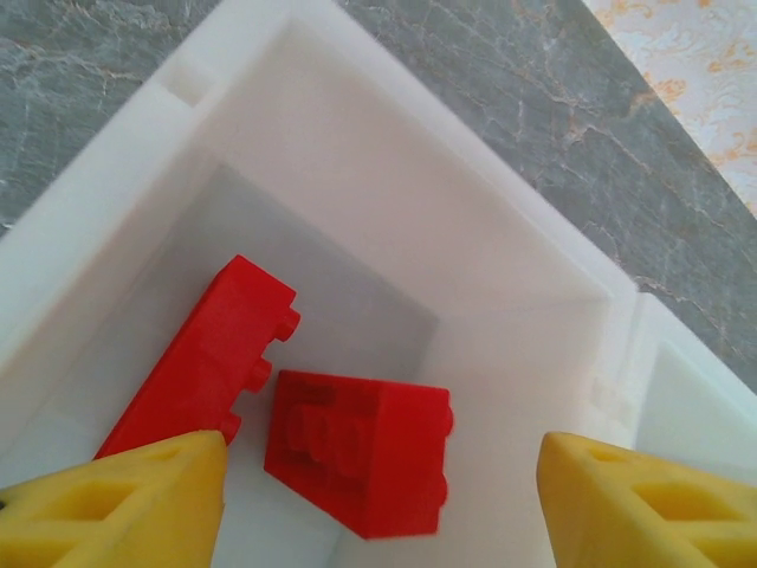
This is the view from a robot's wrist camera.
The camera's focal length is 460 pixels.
1. Pushing the long red brick at (202, 356) rightward: does that bring it nearer the image centre?
yes
2. If you cut the photo vertically between the square red brick at (361, 450) and the long red brick at (202, 356), would the long red brick at (202, 356) be on the left-hand piece?
yes
